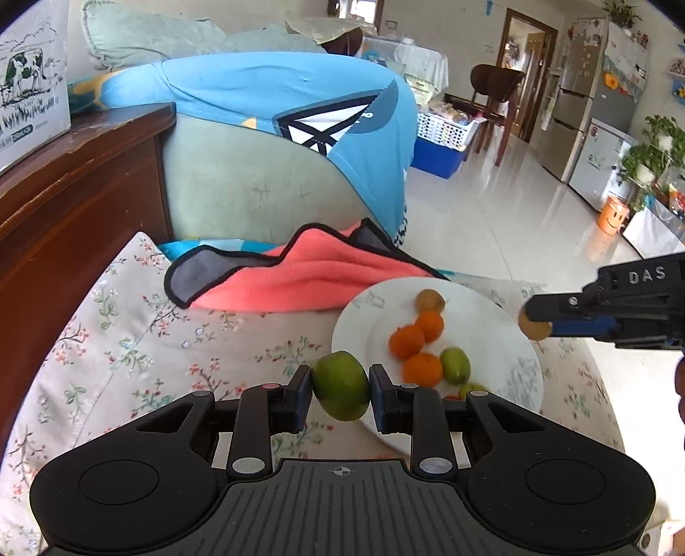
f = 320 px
(1) What's the camera's distance to the point at 464,192, in metres?
Solution: 1.54 metres from the camera.
(2) Who is nearer to the camera, the point at 202,211 or the point at 487,158?
Solution: The point at 202,211, by the look of it.
(3) Compared to the point at 295,334, how much farther from the lens is the point at 304,220, in metres?
Solution: It's 0.09 metres farther away.
